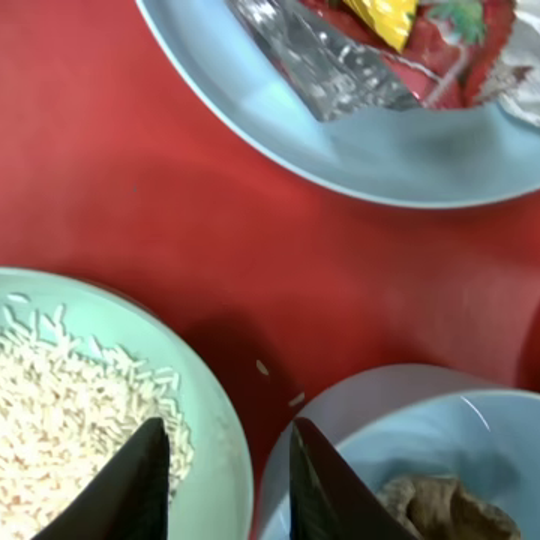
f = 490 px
Compared with panning right, does panning the camera left carry more or less chance of the rice near (24, 411) blocking the middle of the view?
More
The rice near (24, 411) never gets reached by a sideways scan starting at the image centre if the scan goes which way, left or right?
Right
